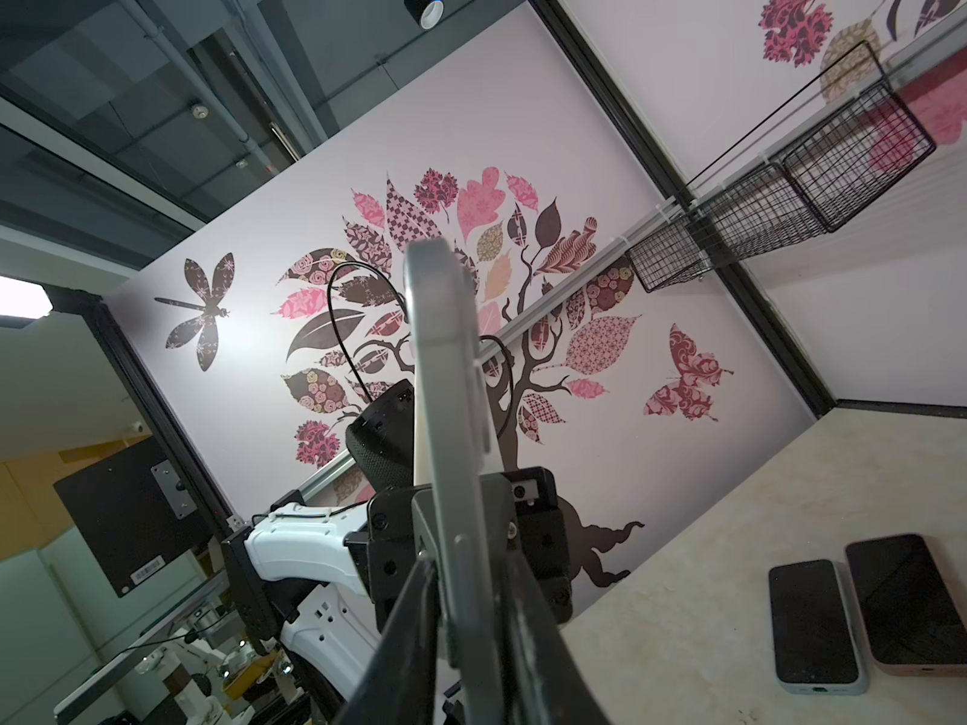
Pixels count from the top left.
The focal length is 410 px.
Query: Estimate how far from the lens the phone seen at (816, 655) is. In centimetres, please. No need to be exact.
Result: 41 centimetres.
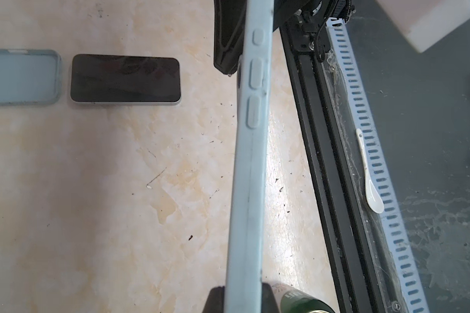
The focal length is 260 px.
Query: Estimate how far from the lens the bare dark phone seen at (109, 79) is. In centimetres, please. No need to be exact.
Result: 37 centimetres.
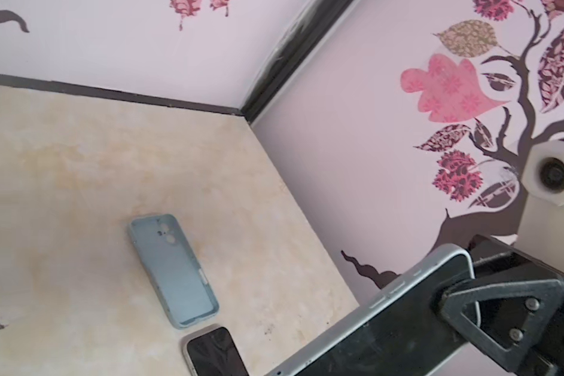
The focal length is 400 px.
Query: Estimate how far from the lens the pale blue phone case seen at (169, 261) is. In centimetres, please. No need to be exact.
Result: 53 centimetres.
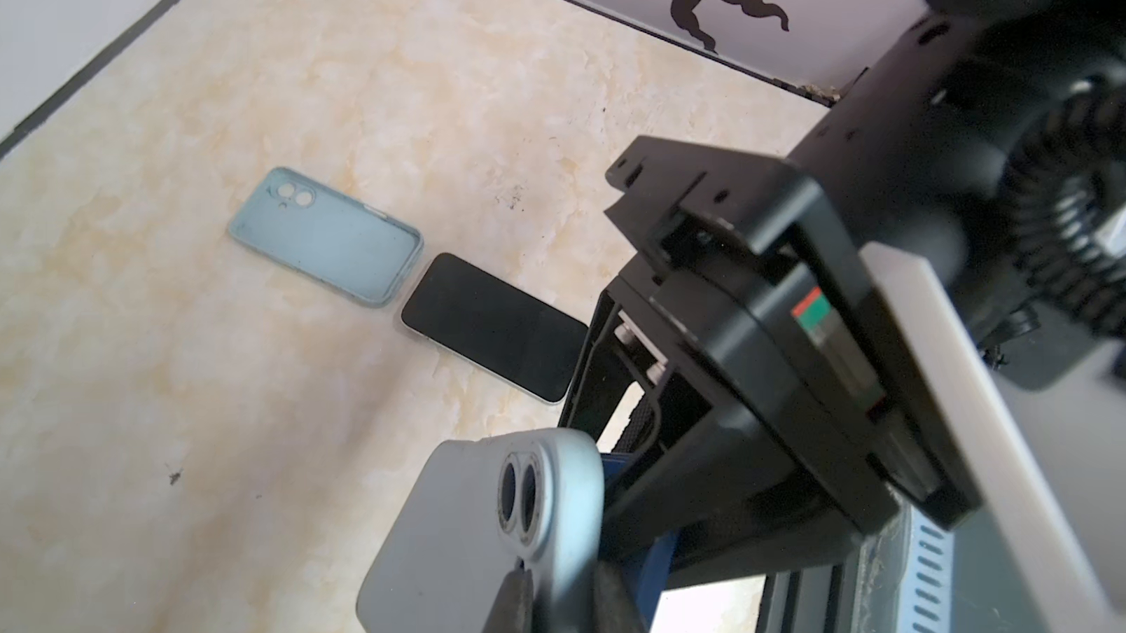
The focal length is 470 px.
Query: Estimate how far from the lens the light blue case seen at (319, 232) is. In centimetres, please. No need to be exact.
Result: 40 centimetres.
